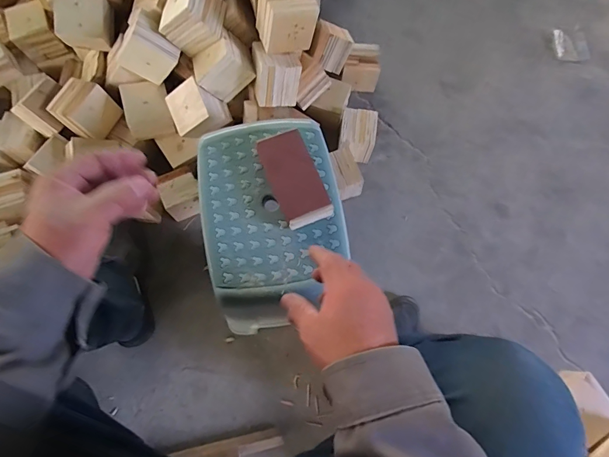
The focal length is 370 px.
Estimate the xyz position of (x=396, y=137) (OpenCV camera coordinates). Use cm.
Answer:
(24.1, -24.0, 98.6)

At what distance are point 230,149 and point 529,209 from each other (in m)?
0.75

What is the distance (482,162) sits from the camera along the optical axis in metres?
0.95

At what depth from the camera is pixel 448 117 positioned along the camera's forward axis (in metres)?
1.01

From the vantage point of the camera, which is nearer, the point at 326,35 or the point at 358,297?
the point at 358,297

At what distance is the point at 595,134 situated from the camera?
3.285 feet

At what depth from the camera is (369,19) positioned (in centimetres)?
111.4

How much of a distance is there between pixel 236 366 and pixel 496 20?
4.008 feet

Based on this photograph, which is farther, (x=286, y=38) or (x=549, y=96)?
(x=549, y=96)

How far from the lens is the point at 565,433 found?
32.4 centimetres

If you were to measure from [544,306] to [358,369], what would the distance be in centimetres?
76.5

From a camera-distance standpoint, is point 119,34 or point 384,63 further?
point 384,63

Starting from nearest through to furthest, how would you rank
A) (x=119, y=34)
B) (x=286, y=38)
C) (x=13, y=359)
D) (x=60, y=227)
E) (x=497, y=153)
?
(x=13, y=359), (x=60, y=227), (x=286, y=38), (x=119, y=34), (x=497, y=153)

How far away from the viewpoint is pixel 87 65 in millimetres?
915

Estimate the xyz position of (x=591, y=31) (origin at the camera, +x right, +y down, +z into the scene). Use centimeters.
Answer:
(86.3, -59.3, 112.8)

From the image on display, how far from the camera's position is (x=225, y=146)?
2.054 ft

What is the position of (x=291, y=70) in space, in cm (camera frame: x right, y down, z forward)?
(-2.7, -31.6, 74.9)

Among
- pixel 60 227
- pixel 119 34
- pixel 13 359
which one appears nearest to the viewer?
pixel 13 359

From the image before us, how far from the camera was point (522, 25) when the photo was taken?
3.691 feet

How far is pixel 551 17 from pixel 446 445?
1334 mm

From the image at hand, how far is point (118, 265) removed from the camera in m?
0.74

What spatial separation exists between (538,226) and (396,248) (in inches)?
14.61

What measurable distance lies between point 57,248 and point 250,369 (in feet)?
1.91
